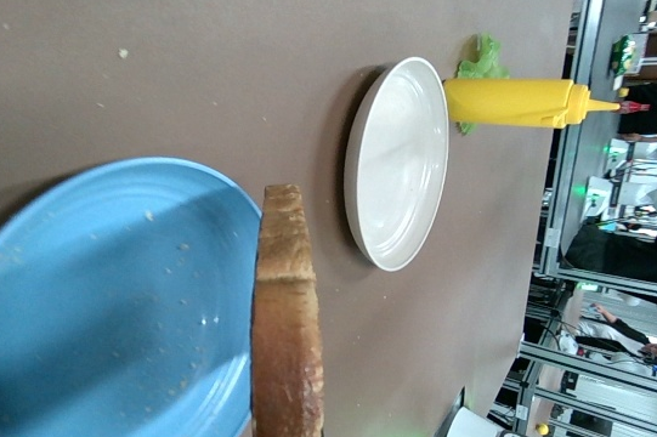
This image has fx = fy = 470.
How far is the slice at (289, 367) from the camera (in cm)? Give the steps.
Actual size ~ 1.6 cm
Edges: (252, 368), (322, 367)
Size in pixels = sqrt((322 - 252)**2 + (368 - 367)**2) = 70 px
Depth = focal length * actual size / size in pixels = 470 * 1.6 / 70 = 10.7 cm
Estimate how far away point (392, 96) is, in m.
0.443
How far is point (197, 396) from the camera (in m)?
0.298
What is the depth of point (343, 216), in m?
0.431
